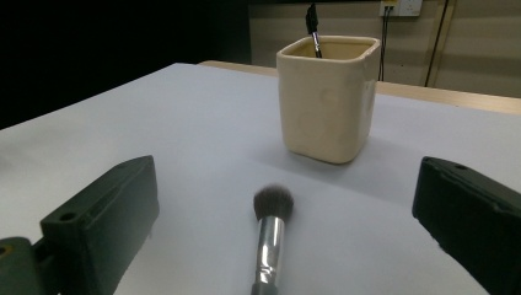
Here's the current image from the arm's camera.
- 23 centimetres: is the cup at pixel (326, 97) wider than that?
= no
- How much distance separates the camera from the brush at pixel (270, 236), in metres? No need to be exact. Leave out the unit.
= 0.19
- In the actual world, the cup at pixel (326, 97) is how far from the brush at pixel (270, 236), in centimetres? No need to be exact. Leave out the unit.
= 13
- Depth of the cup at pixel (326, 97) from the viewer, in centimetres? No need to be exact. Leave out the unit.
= 23
